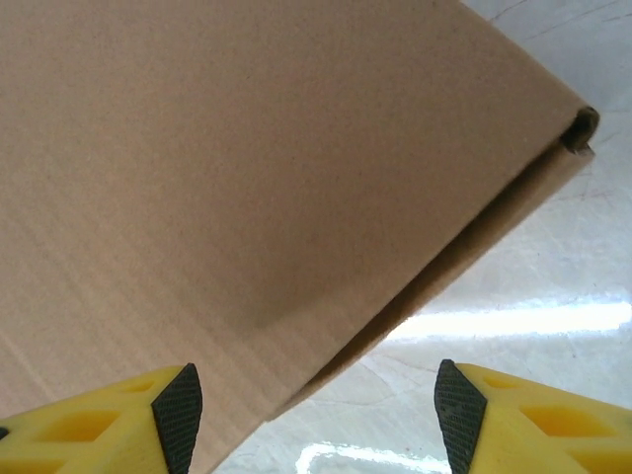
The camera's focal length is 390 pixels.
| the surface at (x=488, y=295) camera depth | 0.155 meters. |
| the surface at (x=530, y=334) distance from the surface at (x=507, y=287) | 0.021 meters. |
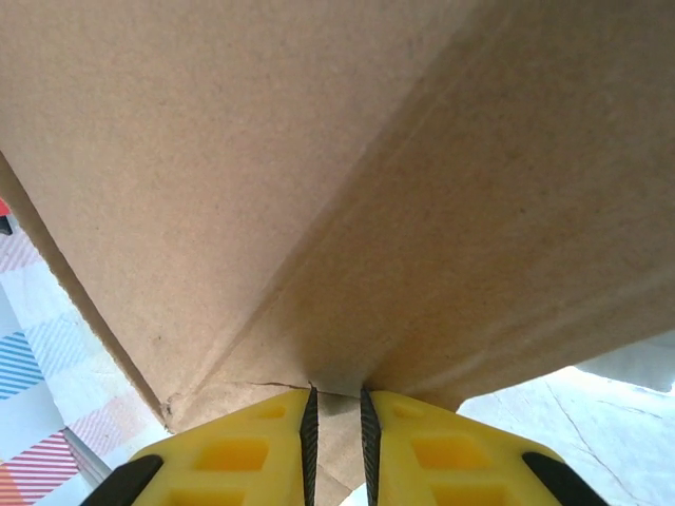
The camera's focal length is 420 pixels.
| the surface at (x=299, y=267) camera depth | 0.092 meters. |
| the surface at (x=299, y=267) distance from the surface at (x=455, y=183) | 0.038 meters. |
